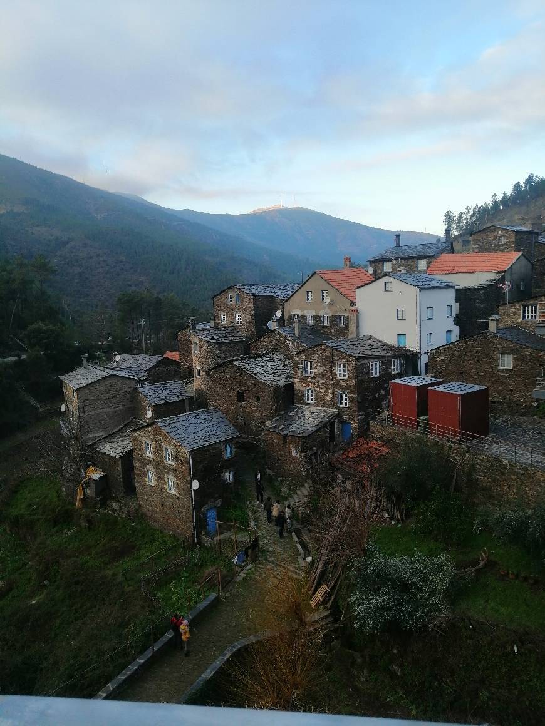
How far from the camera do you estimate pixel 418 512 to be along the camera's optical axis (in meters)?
19.0

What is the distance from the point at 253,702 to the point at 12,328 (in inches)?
2068

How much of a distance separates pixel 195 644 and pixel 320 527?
6200 mm

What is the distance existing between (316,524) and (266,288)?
2682cm

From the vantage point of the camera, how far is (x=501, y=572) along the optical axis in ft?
52.1

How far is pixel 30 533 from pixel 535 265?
42.0 metres

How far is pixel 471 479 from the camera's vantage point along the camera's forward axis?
2017 cm

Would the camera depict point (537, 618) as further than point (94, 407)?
No

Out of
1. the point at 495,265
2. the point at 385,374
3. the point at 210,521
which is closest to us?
the point at 210,521

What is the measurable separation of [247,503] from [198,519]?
2.73 metres

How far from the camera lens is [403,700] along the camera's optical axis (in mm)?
13695

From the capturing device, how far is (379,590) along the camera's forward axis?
15.2 m

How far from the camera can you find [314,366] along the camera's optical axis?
28.2 meters

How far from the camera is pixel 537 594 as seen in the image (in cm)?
1477

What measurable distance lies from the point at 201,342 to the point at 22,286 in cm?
3401

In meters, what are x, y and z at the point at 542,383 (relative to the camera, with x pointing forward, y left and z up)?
(24.80, -13.00, -0.98)

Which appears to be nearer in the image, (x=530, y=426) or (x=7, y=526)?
(x=530, y=426)

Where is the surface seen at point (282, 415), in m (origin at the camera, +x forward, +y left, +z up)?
(28.47, -0.54, -2.89)

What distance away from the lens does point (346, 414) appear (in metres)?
27.1

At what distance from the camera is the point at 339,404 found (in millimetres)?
27438

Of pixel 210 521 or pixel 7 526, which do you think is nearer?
pixel 210 521

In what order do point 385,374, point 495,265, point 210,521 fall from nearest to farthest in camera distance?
point 210,521
point 385,374
point 495,265

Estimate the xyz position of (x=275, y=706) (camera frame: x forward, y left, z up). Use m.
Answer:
(13.40, -0.07, -8.95)
